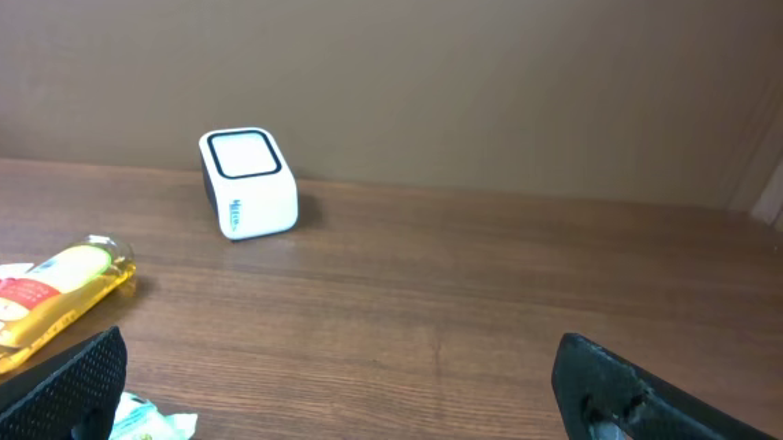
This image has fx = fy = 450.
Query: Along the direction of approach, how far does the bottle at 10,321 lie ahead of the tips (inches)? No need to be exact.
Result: 6 inches.
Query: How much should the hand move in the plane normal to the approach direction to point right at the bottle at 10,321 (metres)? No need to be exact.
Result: 0.23 metres to the left, 0.14 metres down.
